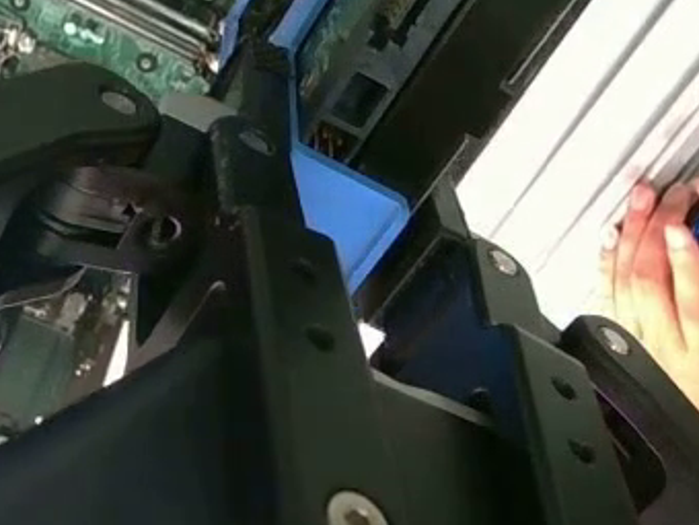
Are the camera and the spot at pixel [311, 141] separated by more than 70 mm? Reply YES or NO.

YES

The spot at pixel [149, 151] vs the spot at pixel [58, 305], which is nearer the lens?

The spot at pixel [149, 151]

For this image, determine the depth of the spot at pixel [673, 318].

498 mm

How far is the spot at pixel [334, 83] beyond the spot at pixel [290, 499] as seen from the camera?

67 mm

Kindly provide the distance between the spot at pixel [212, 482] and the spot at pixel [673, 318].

471 mm

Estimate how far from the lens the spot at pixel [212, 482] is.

71 mm

